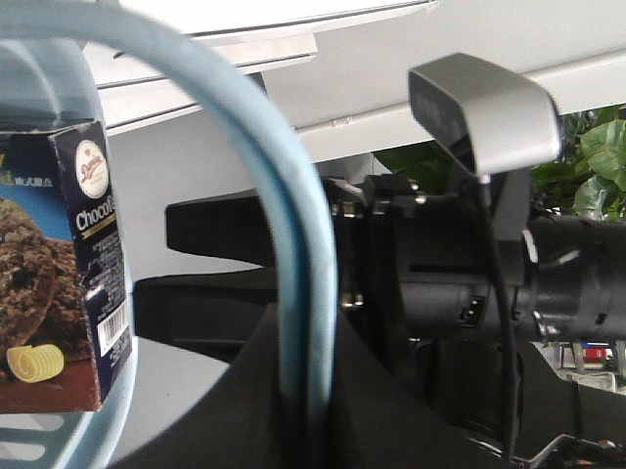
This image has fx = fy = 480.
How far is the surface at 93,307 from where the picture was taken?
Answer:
22.0 centimetres.
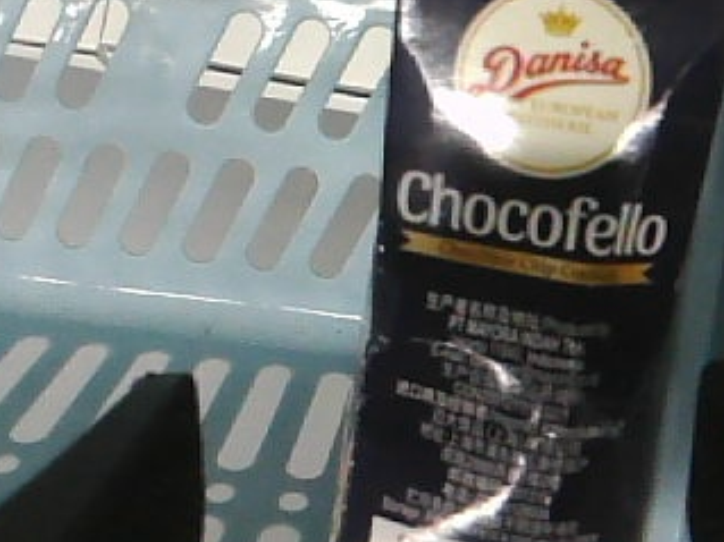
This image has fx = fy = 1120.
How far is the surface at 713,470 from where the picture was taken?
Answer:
10.9 centimetres.
